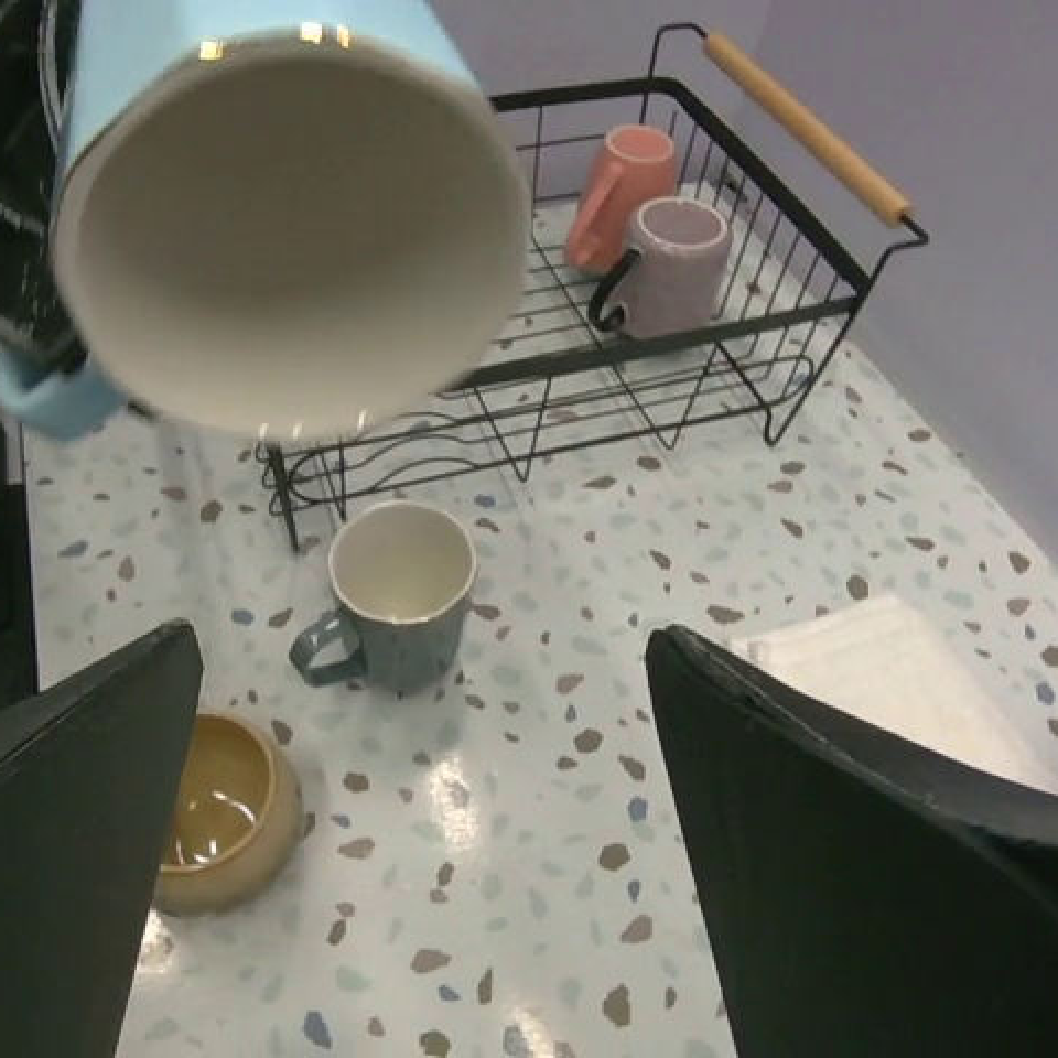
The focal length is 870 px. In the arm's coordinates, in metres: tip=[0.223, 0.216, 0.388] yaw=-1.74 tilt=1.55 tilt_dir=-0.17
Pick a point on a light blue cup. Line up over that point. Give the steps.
Light blue cup: at (285, 309)
Going straight down, the gripper lands at: (416, 1032)
Error right in the image ≈ -0.030 m
Error up in the image ≈ 0.074 m
Image right, in the arm's axes = (cos(yaw), sin(yaw)) = (cos(-1.74), sin(-1.74)) = (-0.168, -0.986)
Image up, in the arm's axes = (-sin(yaw), cos(yaw)) = (0.986, -0.168)
Move = error right · image right + error up · image up = -0.030 · (-0.168, -0.986) + 0.074 · (0.986, -0.168) = (0.078, 0.017) m
New position = tip + move = (0.223, 0.216) + (0.078, 0.017) = (0.301, 0.233) m
Distance to move = √(0.078² + 0.017²) = 0.080 m
Lined up before the move (within 0.02 m)? 0.080 ≥ 0.02, so no
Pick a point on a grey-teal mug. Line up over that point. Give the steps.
Grey-teal mug: at (402, 563)
Going straight down, the gripper lands at: (416, 1032)
Error right in the image ≈ -0.012 m
Error up in the image ≈ 0.230 m
Image right, in the arm's axes = (cos(yaw), sin(yaw)) = (cos(-1.74), sin(-1.74)) = (-0.168, -0.986)
Image up, in the arm's axes = (-sin(yaw), cos(yaw)) = (0.986, -0.168)
Move = error right · image right + error up · image up = -0.012 · (-0.168, -0.986) + 0.230 · (0.986, -0.168) = (0.229, -0.027) m
New position = tip + move = (0.223, 0.216) + (0.229, -0.027) = (0.452, 0.189) m
Distance to move = √(0.229² + (-0.027)²) = 0.231 m
Lined up before the move (within 0.02 m)? 0.231 ≥ 0.02, so no
